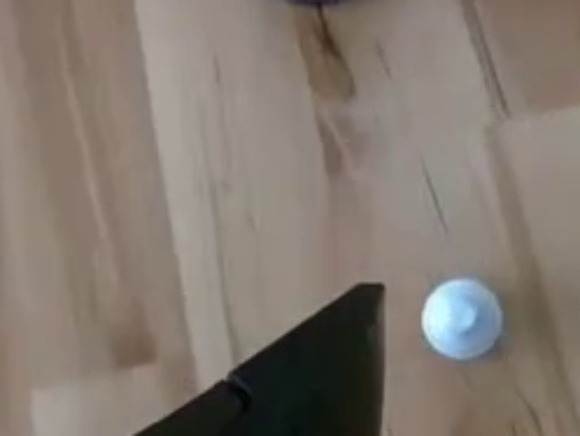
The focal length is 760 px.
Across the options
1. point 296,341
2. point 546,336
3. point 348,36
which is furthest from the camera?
point 348,36

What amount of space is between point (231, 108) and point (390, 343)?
0.259 feet

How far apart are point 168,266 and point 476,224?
0.08m

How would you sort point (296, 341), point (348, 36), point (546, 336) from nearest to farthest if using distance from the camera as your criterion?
point (296, 341), point (546, 336), point (348, 36)

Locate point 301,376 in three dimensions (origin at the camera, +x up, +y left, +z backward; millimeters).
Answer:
(-16, -1, -77)

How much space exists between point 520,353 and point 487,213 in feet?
0.13

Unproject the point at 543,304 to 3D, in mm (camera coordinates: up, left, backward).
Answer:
(-23, -67, -193)

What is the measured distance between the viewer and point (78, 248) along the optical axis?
0.731ft

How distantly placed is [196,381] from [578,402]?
10.1 centimetres

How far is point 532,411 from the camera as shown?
7.48 inches

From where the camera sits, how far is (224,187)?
21.7 cm

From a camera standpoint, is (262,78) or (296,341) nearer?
(296,341)

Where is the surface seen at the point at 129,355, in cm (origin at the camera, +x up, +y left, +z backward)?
(-3.6, 4.1, -21.5)

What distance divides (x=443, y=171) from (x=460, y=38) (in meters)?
0.04

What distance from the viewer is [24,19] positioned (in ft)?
0.78

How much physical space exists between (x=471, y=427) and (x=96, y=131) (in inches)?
5.17

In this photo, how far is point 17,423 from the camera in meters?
0.22

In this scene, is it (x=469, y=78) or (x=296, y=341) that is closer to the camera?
(x=296, y=341)

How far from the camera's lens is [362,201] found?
8.19 inches

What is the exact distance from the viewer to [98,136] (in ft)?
0.74

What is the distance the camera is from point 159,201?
0.722ft

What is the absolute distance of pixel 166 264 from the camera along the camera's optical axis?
21.7 cm
